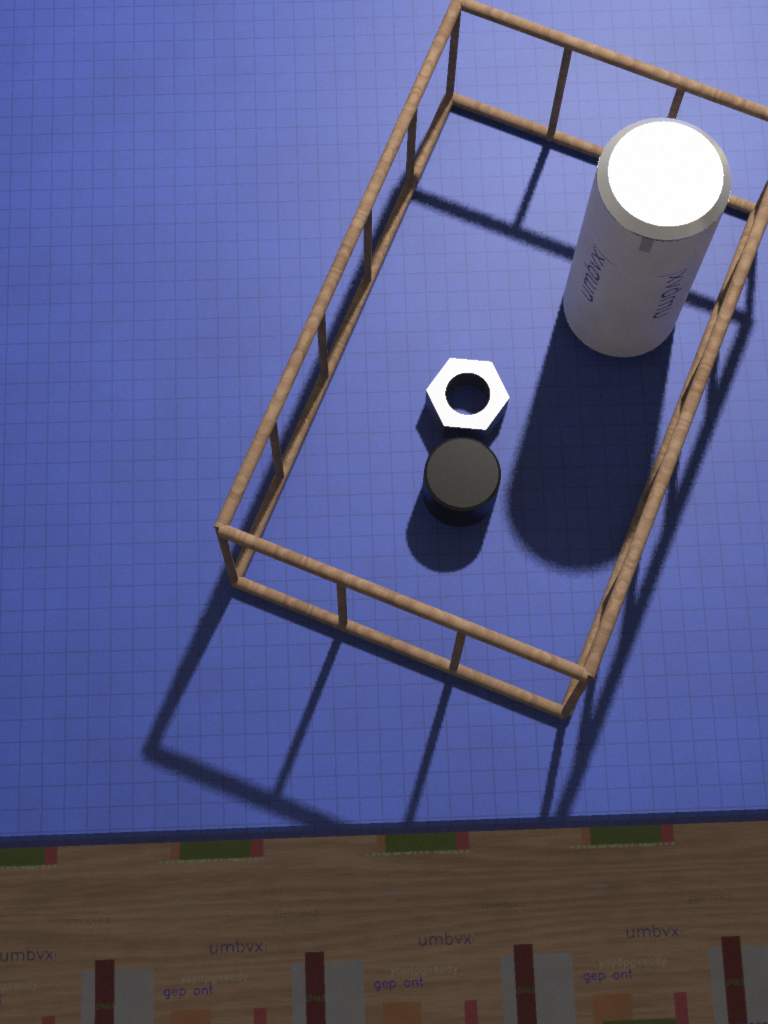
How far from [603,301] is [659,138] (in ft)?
0.282

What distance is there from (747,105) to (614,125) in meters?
0.106

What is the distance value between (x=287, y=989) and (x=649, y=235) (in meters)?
1.116

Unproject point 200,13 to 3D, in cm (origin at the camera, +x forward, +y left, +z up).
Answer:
(87.9, 8.9, 24.1)

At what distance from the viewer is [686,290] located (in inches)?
30.49

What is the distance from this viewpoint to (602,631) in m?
0.704

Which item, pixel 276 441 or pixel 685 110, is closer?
pixel 276 441

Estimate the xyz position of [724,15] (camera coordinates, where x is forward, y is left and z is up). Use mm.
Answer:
(881, -165, 241)

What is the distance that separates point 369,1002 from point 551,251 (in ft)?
3.270

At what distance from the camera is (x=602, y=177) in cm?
71.1

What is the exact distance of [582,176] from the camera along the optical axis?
0.856 m

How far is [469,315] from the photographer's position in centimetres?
83.6

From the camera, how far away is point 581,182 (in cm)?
85.5

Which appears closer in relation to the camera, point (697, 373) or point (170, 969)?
point (697, 373)

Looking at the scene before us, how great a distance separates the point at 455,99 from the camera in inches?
33.86

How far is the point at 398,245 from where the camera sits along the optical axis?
84.5 centimetres

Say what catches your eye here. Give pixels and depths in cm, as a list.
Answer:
- nut [477,379]: 81.5 cm
- can [644,234]: 70.5 cm

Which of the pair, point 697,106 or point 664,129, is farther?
point 697,106
